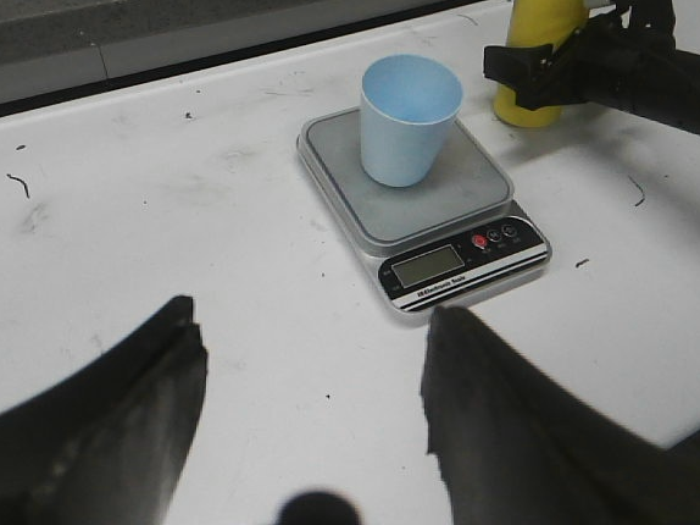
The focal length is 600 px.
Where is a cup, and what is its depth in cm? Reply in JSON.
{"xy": [411, 94], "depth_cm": 47.0}
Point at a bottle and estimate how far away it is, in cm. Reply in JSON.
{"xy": [549, 11], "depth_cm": 49.4}
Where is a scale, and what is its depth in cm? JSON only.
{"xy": [451, 238], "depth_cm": 47.3}
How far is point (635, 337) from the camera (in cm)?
45.3
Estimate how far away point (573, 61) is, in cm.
49.1
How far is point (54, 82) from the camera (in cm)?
56.0
